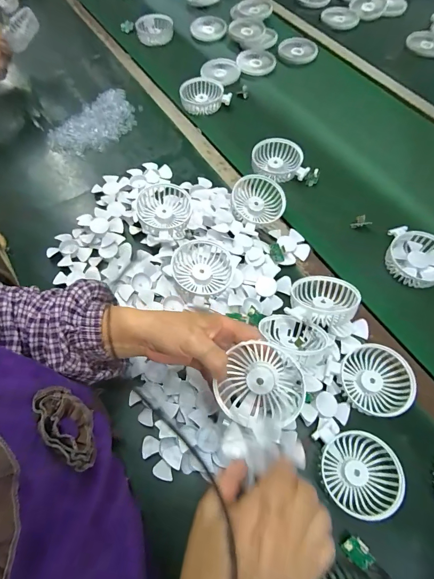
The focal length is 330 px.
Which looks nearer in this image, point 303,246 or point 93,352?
point 93,352

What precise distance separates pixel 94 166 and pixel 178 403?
19.54 inches

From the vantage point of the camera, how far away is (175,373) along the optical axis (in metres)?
0.435

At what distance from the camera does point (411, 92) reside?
0.789 m

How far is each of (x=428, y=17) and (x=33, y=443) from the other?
1257 mm

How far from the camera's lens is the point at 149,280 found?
19.79 inches

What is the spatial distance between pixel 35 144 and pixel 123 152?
205 mm

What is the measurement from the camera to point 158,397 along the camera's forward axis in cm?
42.2

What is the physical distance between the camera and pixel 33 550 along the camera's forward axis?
19.3 centimetres

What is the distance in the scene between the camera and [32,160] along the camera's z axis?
678 mm

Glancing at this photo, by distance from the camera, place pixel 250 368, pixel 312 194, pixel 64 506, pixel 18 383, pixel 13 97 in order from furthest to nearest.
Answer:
pixel 13 97
pixel 312 194
pixel 250 368
pixel 18 383
pixel 64 506

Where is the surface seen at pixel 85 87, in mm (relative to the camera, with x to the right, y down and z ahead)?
(-311, -459, 770)

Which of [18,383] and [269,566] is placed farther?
[18,383]

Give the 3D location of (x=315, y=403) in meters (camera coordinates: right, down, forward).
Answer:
(0.123, 0.150, 0.426)

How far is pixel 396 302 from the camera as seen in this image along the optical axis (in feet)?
1.888

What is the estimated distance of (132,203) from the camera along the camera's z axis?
580 millimetres

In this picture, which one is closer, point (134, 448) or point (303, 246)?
point (134, 448)

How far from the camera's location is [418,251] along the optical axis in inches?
21.64

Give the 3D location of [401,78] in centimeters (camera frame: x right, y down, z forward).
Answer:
(41.6, -47.8, 83.1)

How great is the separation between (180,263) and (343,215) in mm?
315

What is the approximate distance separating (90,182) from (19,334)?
38.4 cm

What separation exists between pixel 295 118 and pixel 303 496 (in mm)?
742

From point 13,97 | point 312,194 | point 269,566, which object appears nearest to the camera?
point 269,566
